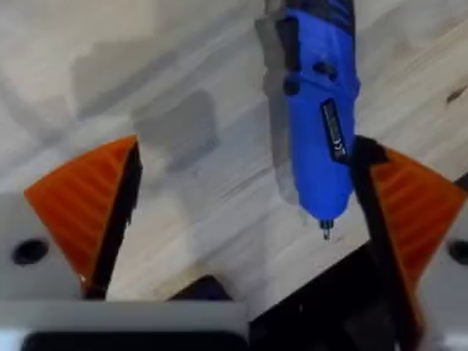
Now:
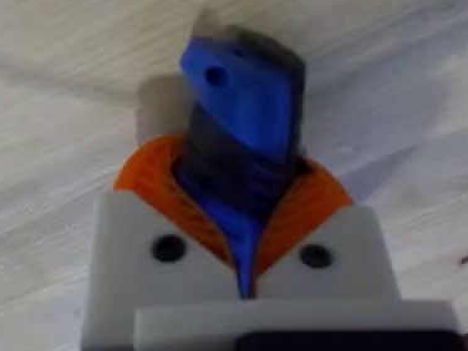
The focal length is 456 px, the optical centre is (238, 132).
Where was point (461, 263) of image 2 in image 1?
[447, 102]
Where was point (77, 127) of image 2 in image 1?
[200, 8]
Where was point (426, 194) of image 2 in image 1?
[412, 43]
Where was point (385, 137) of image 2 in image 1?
[379, 0]
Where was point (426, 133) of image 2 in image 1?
out of view
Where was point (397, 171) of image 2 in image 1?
[391, 25]
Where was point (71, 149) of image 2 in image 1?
[196, 25]
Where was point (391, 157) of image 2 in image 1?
[386, 15]
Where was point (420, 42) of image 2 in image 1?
out of view
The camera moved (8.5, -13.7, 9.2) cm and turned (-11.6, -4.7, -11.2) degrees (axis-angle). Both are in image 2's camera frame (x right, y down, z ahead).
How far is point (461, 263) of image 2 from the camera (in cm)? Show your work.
Match in image 1: (447, 102)
Lens distortion: small
With the camera's turn undone = (447, 102) rotated by (11.6, 4.7, 11.2) degrees = (512, 53)
Disparity in y = 53 - 263 = -210 px
Pixels from centre = 53 - 132 = -79 px
Depth = (focal length * move down - pixels from centre * move ahead) / disparity = (456 * (-13.7) - (-79) * 9.2) / (-210) = (-6247.2 - (-726.8)) / (-210) = -5520.4 / (-210) = 26.3 cm
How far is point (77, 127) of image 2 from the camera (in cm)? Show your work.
Match in image 1: (200, 8)
Lens distortion: small
With the camera's turn undone = (200, 8) rotated by (11.6, 4.7, 11.2) degrees = (272, -100)
Disparity in y = -100 - 127 = -227 px
Pixels from centre = -100 - 132 = -232 px
Depth = (focal length * move down - pixels from centre * move ahead) / disparity = (456 * (-13.7) - (-232) * 9.2) / (-227) = (-6247.2 - (-2134.4)) / (-227) = -4112.8 / (-227) = 18.1 cm
